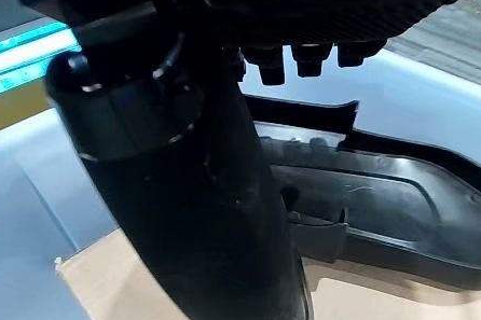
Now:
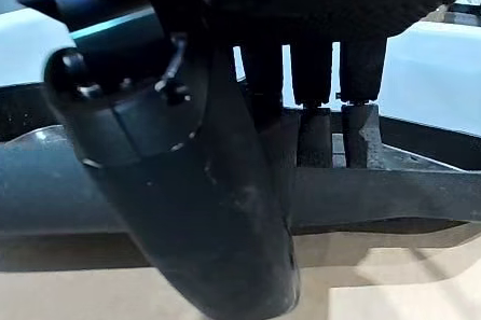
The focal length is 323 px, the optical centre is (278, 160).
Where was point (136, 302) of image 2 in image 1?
hidden
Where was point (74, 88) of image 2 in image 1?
on the gripper
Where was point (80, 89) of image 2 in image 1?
on the gripper
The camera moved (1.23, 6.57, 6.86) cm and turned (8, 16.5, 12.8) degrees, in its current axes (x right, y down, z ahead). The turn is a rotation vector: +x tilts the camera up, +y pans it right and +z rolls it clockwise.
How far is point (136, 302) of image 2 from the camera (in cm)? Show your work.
Same point in image 1: hidden, so can't triangulate
Estimated depth ≈ 13.4 cm
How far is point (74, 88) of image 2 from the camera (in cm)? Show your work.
Same point in image 1: it moves with the camera, so can't triangulate
Estimated depth ≈ 5.1 cm
